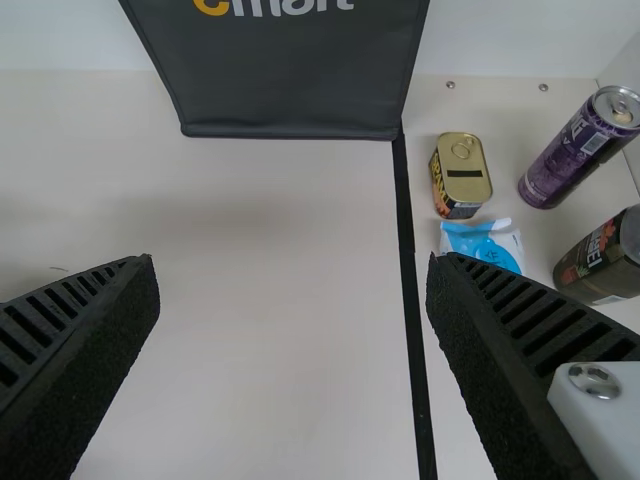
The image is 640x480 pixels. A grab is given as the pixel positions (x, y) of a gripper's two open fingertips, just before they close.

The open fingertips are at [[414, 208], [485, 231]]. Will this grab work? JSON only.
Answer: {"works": false, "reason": "slips"}

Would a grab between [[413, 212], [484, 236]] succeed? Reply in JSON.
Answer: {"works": false, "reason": "slips"}

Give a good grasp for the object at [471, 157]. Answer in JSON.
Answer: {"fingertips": [[422, 183], [491, 207]]}

